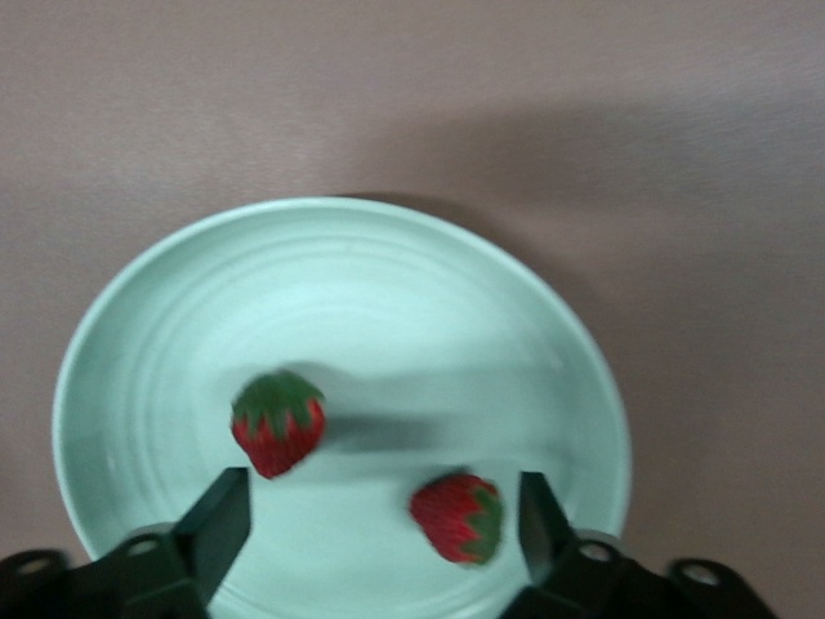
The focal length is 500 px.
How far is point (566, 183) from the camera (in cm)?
16.6
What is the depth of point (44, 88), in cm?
16.4
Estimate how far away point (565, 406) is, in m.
0.173
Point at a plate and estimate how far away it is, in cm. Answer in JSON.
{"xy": [335, 285], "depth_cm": 17.3}
